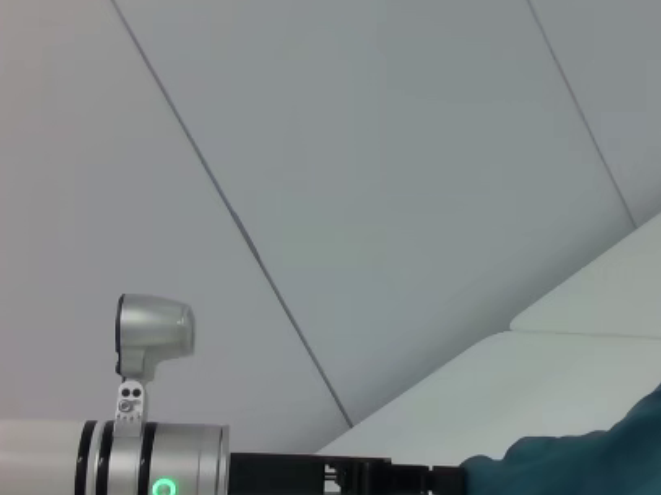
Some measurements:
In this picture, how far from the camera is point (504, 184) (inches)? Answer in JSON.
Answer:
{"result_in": 40.3}
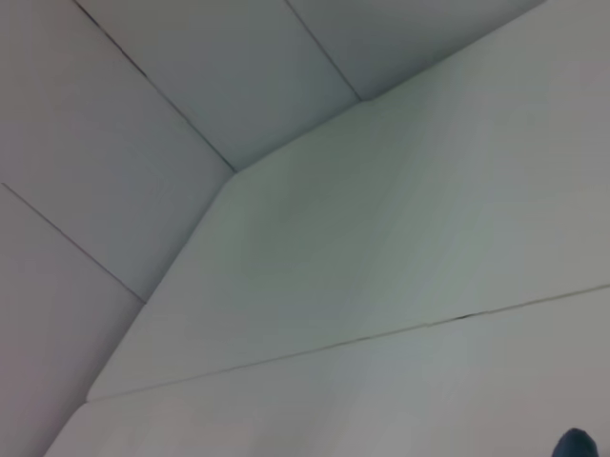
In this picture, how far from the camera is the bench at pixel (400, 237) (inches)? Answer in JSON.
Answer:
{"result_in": 25.3}
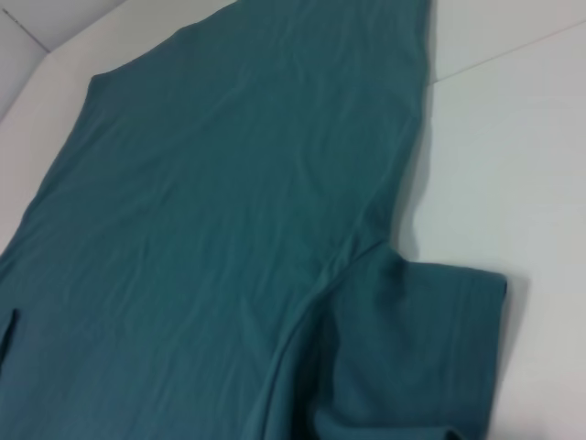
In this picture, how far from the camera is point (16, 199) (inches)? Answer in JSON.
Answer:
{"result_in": 29.6}
